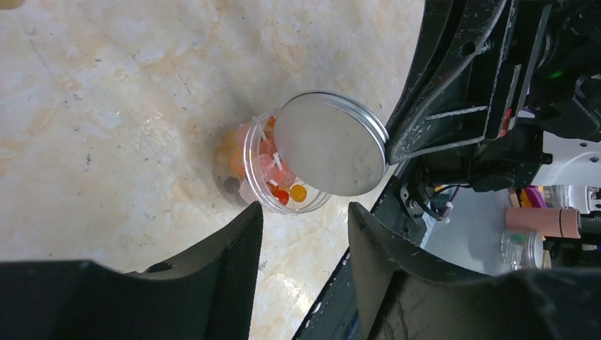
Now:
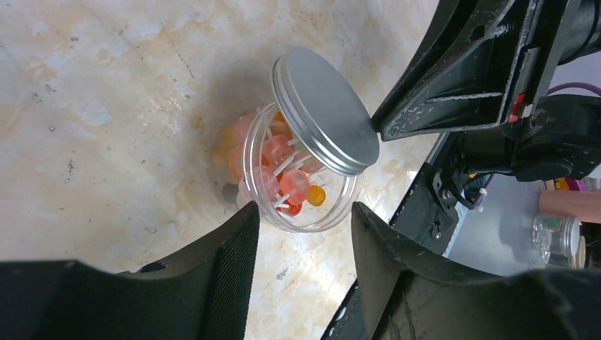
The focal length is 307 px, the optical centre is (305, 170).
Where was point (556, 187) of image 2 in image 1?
[521, 205]
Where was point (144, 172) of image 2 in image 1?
[147, 168]
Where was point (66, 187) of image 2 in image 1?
[83, 176]
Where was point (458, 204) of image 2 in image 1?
[425, 214]
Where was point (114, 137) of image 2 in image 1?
[124, 138]
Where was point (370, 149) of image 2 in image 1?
moved
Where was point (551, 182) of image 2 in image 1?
[516, 200]
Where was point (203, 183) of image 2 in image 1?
[195, 181]
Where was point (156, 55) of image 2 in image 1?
[160, 74]
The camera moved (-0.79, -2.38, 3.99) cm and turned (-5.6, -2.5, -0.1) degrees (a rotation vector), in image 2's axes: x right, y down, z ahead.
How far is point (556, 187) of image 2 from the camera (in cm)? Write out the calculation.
Match in image 1: (521, 205)
Lens distortion: small
Corrected for the turn = (521, 205) rotated by (5.6, 2.5, 0.1) degrees = (540, 176)
Shift in x = 540 - 556 = -16 px
Pixels from centre = 540 - 305 = 235 px
Depth = (focal length × move right - pixels from centre × move ahead) / shift = (307 × (-0.79) - 235 × 3.99) / (-16) = (-242.53 - 937.65) / (-16) = -1180.18 / (-16) = 73.8 cm
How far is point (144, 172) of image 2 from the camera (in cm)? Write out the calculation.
Match in image 1: (147, 168)
Lens distortion: small
Corrected for the turn = (147, 168) rotated by (5.6, 2.5, 0.1) degrees = (163, 138)
Shift in y = 138 - 172 = -34 px
Pixels from centre = 138 - 170 = -32 px
Depth = (focal length × move down - pixels from centre × move ahead) / shift = (307 × (-2.38) - (-32) × 3.99) / (-34) = (-730.66 - (-127.68)) / (-34) = -602.98 / (-34) = 17.7 cm
